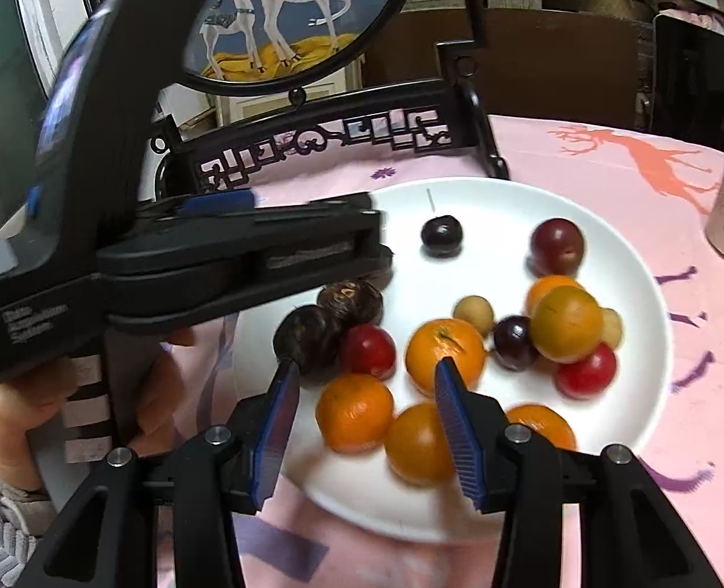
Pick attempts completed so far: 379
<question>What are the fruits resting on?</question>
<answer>The fruits are resting on a round white plate on a table.</answer>
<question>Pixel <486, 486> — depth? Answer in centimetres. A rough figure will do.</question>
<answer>7 cm</answer>
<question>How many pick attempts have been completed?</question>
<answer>So far, 379 pick attempts have been completed.</answer>
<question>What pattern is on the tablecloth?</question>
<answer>The tablecloth has animal figures and other small designs printed on it.</answer>
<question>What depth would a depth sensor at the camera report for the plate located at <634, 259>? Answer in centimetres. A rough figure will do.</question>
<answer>17 cm</answer>
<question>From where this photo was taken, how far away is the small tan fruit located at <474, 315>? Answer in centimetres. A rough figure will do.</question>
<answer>19 cm</answer>
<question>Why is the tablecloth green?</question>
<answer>The tablecloth isn't green; it is pink.</answer>
